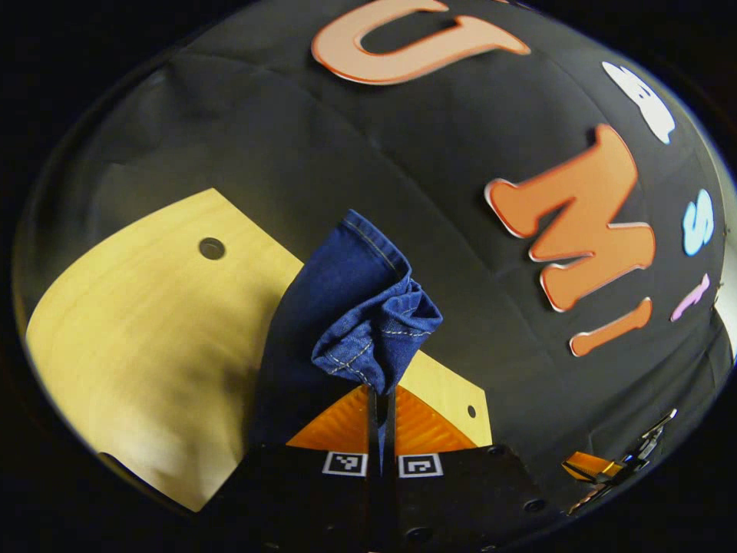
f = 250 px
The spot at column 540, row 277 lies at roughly 440 millimeters from the camera.
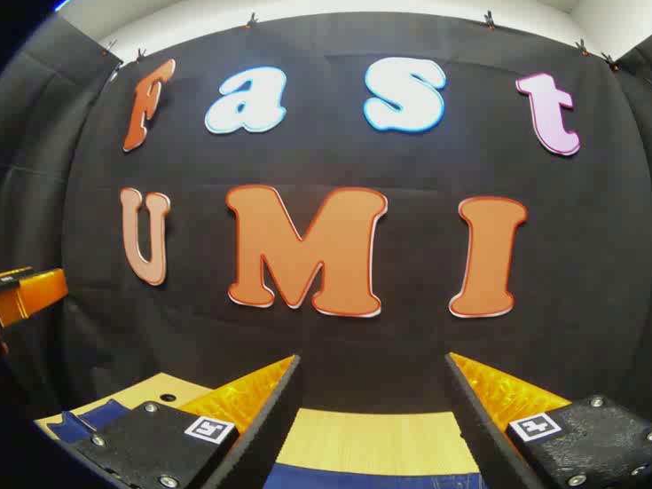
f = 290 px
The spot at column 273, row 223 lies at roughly 599 millimeters from the camera.
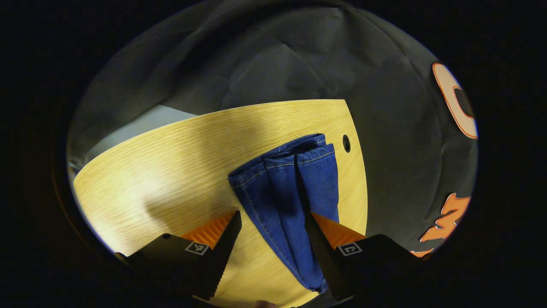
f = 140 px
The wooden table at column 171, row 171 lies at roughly 110 millimeters from the camera.
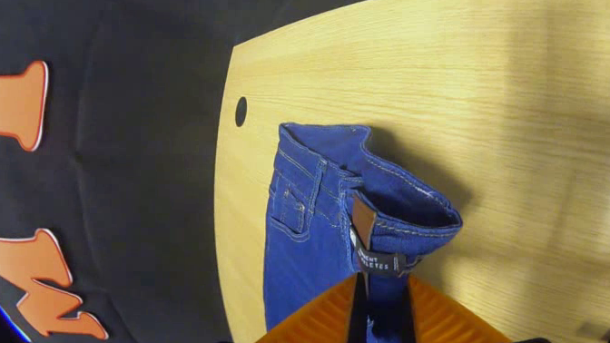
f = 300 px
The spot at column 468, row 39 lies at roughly 149 millimeters from the camera.
